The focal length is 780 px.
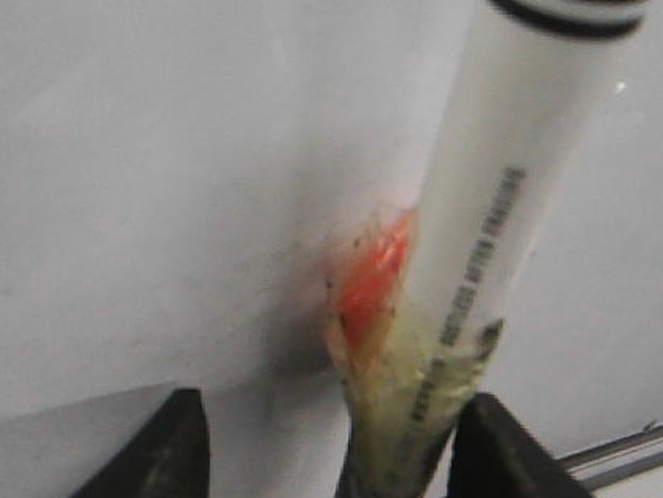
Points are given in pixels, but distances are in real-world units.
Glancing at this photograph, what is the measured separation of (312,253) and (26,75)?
0.170ft

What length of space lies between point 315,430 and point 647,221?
0.079 meters

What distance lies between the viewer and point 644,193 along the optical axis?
0.498 ft

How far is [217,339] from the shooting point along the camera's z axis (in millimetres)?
125

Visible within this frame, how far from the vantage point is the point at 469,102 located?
0.079 meters

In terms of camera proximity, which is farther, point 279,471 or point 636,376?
point 636,376

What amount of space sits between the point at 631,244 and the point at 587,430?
8.1cm

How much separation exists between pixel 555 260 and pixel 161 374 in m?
0.079

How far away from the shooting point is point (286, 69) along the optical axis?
9.5 centimetres

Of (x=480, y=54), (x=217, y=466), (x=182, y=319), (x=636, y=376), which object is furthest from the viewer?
(x=636, y=376)

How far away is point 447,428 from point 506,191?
44mm

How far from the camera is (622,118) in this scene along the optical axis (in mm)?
132

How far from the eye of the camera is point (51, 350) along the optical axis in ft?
0.362

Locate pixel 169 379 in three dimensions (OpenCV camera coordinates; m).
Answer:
(-0.026, 0.021, 0.126)

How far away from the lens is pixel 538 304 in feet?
0.535

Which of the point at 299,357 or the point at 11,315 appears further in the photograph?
the point at 299,357

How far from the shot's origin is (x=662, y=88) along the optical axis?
5.16 inches

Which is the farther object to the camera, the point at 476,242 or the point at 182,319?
the point at 182,319

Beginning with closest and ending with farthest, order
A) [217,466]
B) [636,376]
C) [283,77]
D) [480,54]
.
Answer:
[480,54], [283,77], [217,466], [636,376]

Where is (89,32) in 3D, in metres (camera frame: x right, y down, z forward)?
(-0.025, -0.022, 0.081)

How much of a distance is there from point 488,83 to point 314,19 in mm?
26

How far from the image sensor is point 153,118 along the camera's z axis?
9.2 centimetres

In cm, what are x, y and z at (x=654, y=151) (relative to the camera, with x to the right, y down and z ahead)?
(5.9, -1.8, 14.3)
